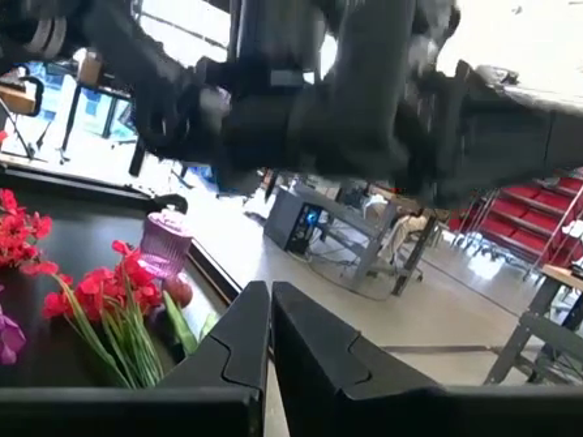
Prompt: How far is the leaf at [185, 337] from me, looking through this camera? Measure in cm.
Response: Roughly 41.9 cm.

Prompt: To have my jaws aim straight at the leaf at [185, 337], which way in my camera view: up or down?
Response: Down.

Prompt: Left or right: where is the leaf at [185, 337] relative to the jaws?
Response: Left.

